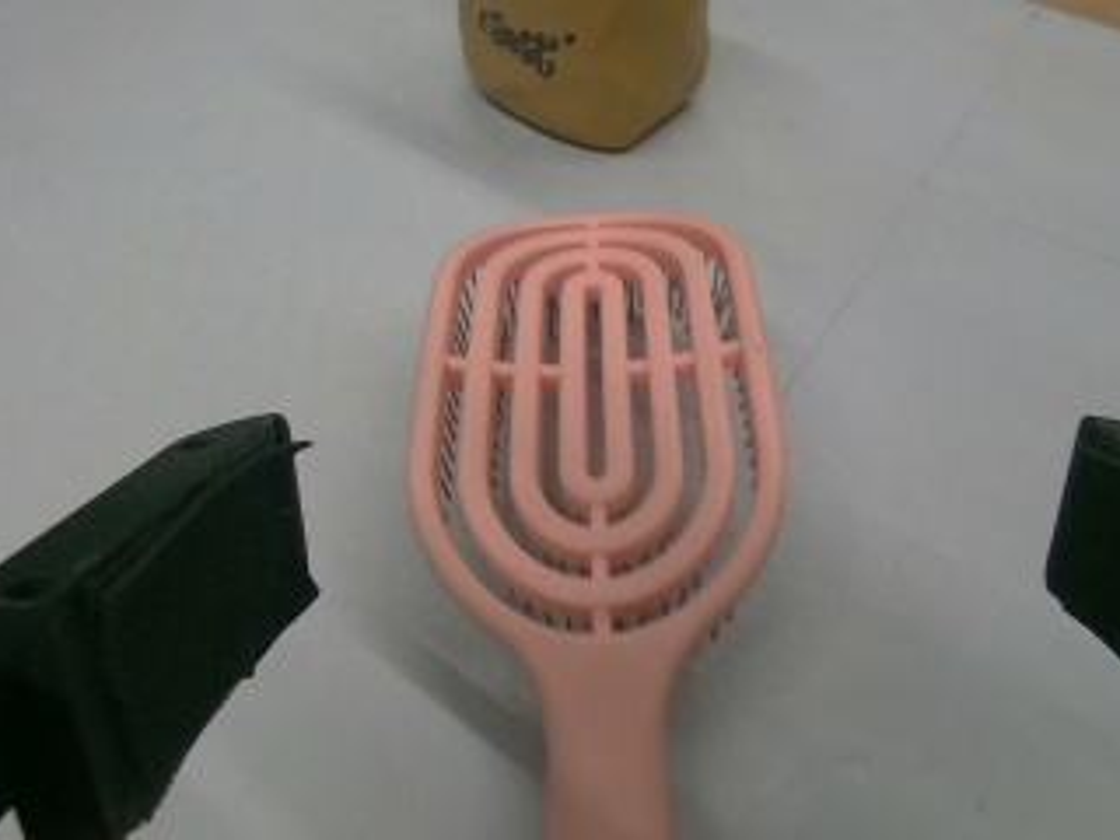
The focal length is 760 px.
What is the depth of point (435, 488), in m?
0.144
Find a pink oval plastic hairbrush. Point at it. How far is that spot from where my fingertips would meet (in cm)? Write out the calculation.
Where the fingertips would meet: pixel (671, 464), depth ~ 11.2 cm
Pink oval plastic hairbrush: pixel (600, 481), depth ~ 14.3 cm
Forward = object depth - fingertip depth = 14.3 - 11.2 = 3.1 cm
Right of the fingertips ~ -1.1 cm
Down from the fingertips ~ 0.5 cm
Total distance = sqrt(forward**2 + right**2 + down**2) = sqrt(3.1**2 + (-1.1)**2 + 0.5**2) = 3.3 cm
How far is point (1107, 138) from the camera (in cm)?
27.1
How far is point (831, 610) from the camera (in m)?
0.166
